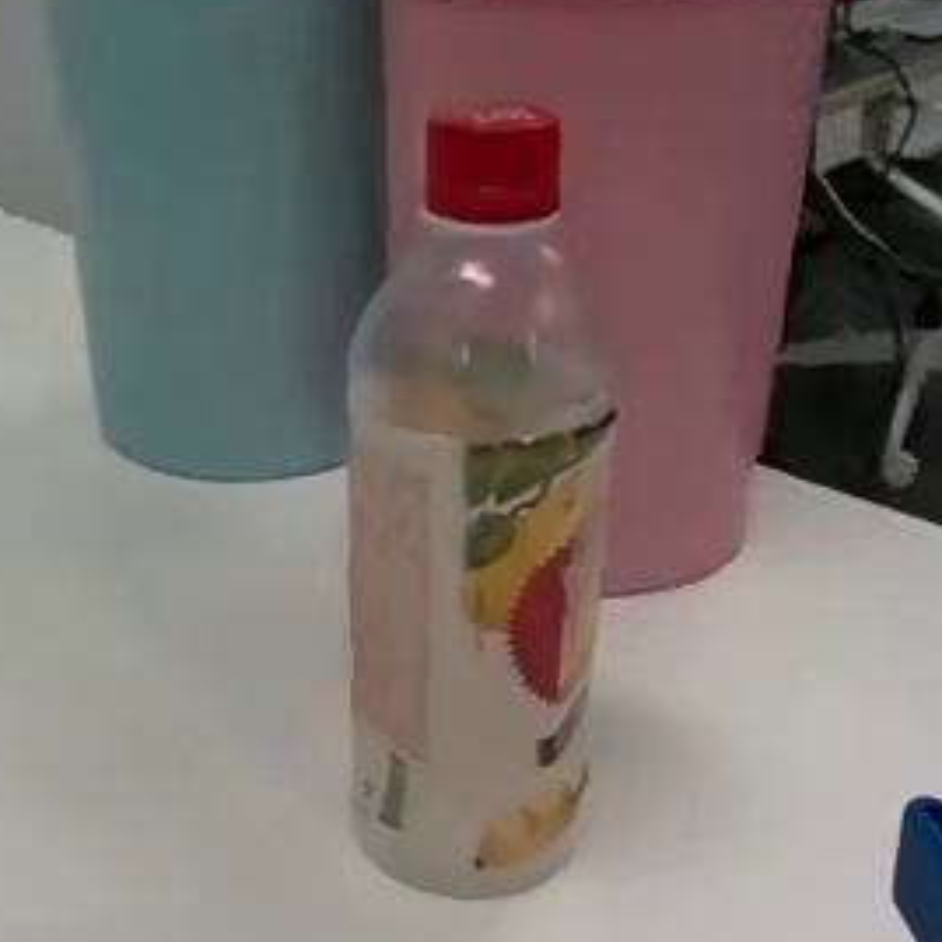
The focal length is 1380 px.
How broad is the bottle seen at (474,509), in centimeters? approximately 6.5 centimeters
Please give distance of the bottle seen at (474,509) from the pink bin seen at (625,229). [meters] approximately 0.158 meters
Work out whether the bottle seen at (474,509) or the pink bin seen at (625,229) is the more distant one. the pink bin
